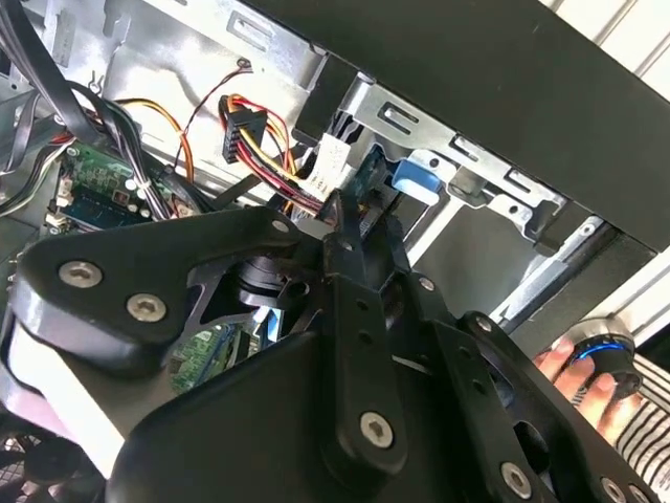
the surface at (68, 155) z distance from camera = 28.6 centimeters
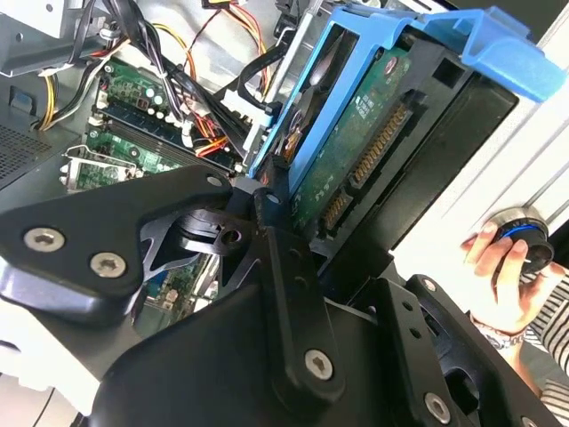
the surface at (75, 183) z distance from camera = 37.2 centimeters
